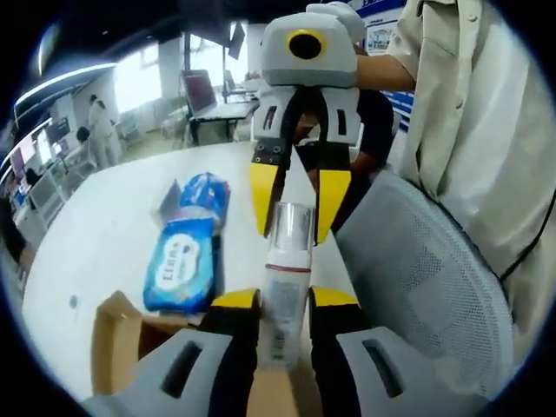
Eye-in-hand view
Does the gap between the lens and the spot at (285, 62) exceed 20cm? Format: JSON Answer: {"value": false}
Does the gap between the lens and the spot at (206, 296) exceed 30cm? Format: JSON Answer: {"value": false}
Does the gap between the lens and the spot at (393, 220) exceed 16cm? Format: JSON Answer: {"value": true}
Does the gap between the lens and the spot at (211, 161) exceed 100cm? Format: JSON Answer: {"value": false}
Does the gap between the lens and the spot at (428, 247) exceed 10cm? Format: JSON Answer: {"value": true}
